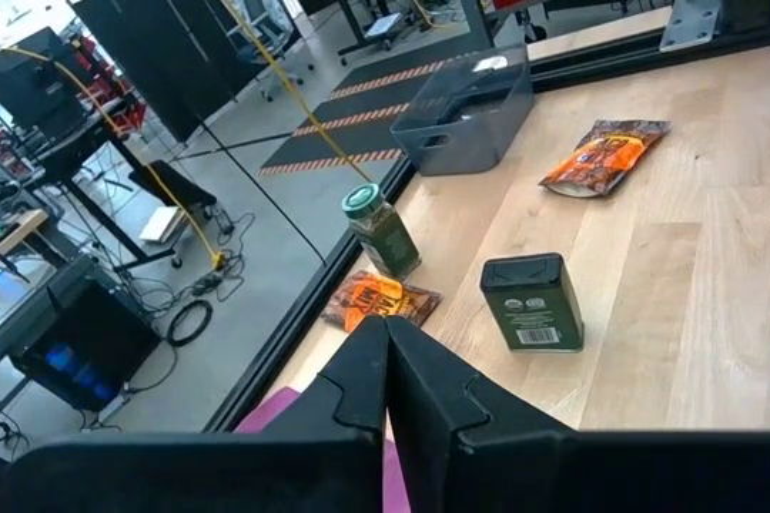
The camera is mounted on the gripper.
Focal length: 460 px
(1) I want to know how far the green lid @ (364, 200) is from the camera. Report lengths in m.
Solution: I'd estimate 0.479 m.
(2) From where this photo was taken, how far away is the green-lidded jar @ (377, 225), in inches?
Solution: The depth is 19.1 in.
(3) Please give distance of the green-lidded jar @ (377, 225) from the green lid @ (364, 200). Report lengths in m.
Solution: Looks like 0.030 m.
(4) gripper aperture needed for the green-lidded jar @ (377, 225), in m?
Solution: Probably around 0.049 m.
